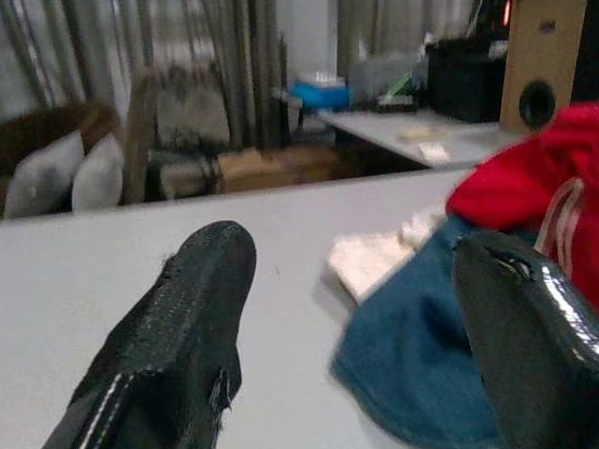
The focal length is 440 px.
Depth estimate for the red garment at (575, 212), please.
Roughly 309 mm.
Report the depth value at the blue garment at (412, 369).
Roughly 281 mm.
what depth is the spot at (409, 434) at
Roughly 260 mm.
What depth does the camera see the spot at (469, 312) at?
Roughly 94 mm.
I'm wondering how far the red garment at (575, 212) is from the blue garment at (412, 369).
Roughly 165 mm.
